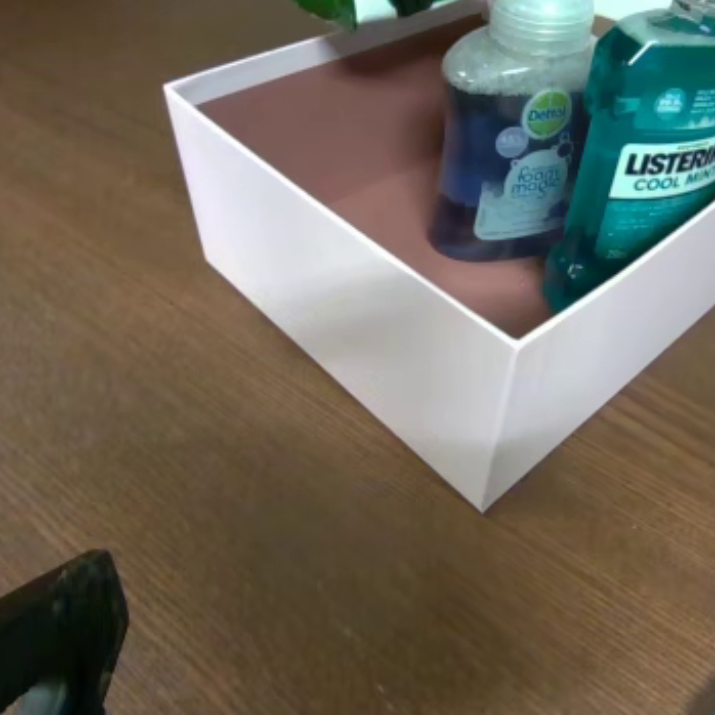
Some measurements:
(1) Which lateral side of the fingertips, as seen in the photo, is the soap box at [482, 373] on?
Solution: Right
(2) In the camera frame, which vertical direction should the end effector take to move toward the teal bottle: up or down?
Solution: Up
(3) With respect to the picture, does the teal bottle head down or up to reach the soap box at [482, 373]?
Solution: Down
